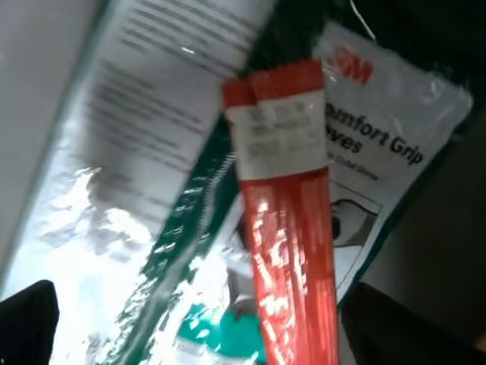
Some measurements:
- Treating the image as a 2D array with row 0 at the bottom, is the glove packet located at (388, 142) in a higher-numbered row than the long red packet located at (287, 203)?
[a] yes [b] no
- [a]
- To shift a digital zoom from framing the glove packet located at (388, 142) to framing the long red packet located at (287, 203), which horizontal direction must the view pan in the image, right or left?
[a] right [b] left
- [b]
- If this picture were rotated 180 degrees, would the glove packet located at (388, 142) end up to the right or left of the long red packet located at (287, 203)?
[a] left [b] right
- [a]
